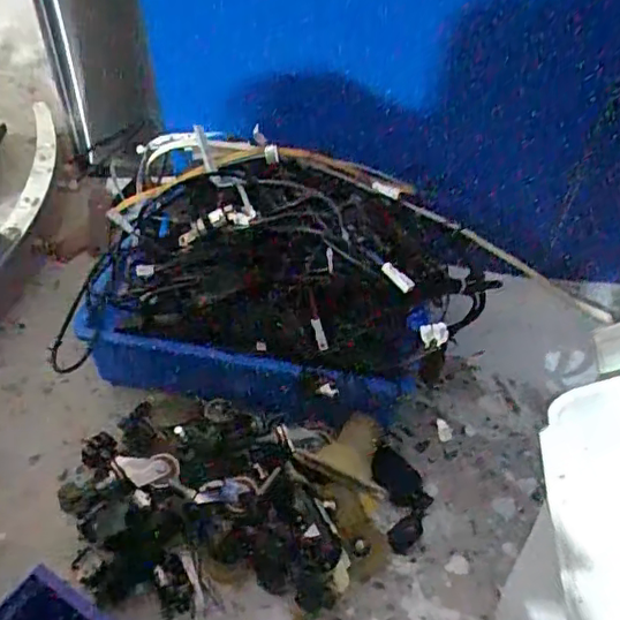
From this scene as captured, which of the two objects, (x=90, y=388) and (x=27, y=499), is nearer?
(x=27, y=499)

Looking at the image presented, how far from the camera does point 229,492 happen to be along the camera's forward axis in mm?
522

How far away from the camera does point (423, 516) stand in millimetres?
535

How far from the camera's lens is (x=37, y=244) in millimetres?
691

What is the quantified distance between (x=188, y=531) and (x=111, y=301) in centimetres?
19.4

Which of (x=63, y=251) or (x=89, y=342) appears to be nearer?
(x=89, y=342)

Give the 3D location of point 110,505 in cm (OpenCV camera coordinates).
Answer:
(-15.8, 15.4, 52.2)

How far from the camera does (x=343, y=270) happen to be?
51.8 centimetres

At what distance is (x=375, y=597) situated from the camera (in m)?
0.496

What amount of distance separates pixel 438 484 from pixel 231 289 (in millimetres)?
236

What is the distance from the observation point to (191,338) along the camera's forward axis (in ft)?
1.795

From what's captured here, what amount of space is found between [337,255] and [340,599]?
0.849 ft

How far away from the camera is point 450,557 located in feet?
1.697

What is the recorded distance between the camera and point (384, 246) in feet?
1.741

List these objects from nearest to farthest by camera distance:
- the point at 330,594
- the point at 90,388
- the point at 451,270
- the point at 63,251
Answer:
the point at 330,594 → the point at 451,270 → the point at 90,388 → the point at 63,251

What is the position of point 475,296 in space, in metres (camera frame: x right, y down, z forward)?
(0.139, -0.011, 0.558)

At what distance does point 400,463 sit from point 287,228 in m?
0.216

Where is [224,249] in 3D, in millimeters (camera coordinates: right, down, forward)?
(-69, -49, 536)

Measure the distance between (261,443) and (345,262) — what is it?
0.542 ft

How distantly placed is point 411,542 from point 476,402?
156 millimetres

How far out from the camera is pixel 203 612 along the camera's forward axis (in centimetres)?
48.4

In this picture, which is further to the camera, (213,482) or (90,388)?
(90,388)

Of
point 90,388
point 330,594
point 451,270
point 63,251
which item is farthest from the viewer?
point 63,251
